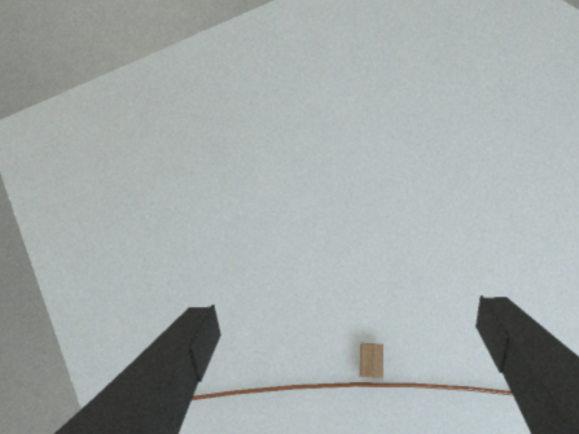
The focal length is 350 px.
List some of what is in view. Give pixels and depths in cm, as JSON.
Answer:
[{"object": "block", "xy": [372, 360], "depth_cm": 27.9}]

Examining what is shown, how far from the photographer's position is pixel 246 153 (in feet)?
1.332

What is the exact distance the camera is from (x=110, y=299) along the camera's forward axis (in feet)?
1.153

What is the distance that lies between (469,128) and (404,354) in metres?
0.264

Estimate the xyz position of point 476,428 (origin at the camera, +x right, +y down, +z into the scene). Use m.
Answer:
(0.147, 0.167, 0.258)

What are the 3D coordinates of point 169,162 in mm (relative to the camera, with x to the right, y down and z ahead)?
(-132, -61, 414)

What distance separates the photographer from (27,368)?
4.170 feet

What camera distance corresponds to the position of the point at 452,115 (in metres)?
0.391

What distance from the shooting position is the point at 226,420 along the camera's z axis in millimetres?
291

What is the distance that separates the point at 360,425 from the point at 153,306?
0.210 metres

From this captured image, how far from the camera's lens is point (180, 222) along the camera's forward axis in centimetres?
37.8

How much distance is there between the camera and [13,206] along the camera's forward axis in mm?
414

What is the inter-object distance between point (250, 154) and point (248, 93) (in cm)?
9.4

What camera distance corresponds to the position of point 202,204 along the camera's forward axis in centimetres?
38.4

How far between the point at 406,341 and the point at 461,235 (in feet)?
0.391
